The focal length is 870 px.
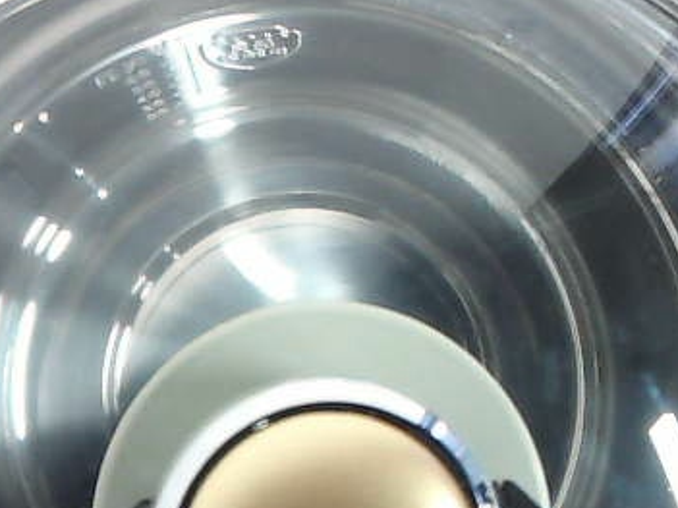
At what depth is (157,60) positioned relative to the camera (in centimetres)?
21.3

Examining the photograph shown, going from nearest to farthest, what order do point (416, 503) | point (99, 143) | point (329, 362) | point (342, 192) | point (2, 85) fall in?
point (416, 503)
point (329, 362)
point (2, 85)
point (99, 143)
point (342, 192)

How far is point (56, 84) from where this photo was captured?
204mm

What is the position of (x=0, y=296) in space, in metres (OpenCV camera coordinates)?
(-0.095, 0.012, 0.249)

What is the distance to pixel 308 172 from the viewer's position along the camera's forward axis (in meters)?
0.297

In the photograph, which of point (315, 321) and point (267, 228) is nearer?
point (315, 321)

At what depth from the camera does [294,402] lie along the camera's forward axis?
0.377 feet

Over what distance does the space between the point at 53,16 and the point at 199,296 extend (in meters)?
0.140

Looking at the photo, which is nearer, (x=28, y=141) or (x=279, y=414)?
(x=279, y=414)

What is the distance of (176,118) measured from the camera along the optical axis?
0.243 metres

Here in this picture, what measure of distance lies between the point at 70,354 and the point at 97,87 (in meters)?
0.110

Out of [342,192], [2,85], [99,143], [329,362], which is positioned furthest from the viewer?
[342,192]

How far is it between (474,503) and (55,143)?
0.153 metres

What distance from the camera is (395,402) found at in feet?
0.377

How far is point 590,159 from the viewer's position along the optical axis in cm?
22.7

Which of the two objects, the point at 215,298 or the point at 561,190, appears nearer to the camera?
the point at 561,190

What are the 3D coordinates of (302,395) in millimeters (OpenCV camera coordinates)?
(-5, 19, 115)

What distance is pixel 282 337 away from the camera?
140 millimetres

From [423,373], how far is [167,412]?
0.042 meters

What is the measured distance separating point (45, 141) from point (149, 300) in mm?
98

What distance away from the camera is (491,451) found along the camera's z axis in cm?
14.7

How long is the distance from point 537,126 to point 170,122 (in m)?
0.098

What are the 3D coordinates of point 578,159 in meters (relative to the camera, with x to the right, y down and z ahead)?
(0.062, -0.025, 0.230)
